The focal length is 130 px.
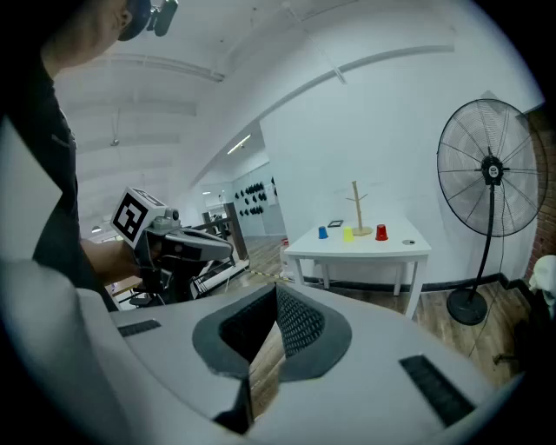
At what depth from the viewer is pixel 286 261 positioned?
71.14 inches

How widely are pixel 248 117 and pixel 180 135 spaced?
300.3cm

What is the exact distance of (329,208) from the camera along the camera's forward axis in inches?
47.25

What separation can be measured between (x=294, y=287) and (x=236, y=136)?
6.846 ft

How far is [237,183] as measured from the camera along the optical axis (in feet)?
15.656

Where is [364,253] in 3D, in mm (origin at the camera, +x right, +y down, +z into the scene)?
(423, 164, 556)

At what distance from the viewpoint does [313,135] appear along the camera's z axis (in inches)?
43.09

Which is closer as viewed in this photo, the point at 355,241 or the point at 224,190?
the point at 355,241

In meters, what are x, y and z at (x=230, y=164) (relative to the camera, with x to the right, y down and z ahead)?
(-1.790, -2.110, 4.638)

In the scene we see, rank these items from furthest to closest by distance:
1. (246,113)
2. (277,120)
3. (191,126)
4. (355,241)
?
1. (191,126)
2. (246,113)
3. (277,120)
4. (355,241)

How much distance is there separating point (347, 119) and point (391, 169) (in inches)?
21.73

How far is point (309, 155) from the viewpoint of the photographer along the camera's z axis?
1178 mm

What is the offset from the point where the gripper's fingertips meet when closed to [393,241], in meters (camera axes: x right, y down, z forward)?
(0.616, 0.060, 0.437)

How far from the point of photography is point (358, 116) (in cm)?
81.1

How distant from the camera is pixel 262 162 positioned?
3.799m

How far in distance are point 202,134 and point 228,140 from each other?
104.1 centimetres

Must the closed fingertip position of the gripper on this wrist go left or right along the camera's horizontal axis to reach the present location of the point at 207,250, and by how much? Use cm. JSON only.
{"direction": "left", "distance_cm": 10.2}

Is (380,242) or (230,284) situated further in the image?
(230,284)

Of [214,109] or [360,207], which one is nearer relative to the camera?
[360,207]

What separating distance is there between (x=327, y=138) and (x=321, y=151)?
135mm

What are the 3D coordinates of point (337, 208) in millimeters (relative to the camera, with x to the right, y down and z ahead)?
(563, -108, 1154)

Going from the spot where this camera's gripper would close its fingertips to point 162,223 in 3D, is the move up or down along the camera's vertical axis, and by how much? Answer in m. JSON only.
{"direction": "up", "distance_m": 0.046}

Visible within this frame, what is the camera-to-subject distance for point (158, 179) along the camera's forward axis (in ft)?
11.142

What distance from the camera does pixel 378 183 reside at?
885mm

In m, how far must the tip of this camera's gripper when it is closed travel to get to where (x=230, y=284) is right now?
2.264

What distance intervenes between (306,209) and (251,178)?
11.164 ft

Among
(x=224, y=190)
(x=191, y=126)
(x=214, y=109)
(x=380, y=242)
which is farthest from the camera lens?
(x=224, y=190)
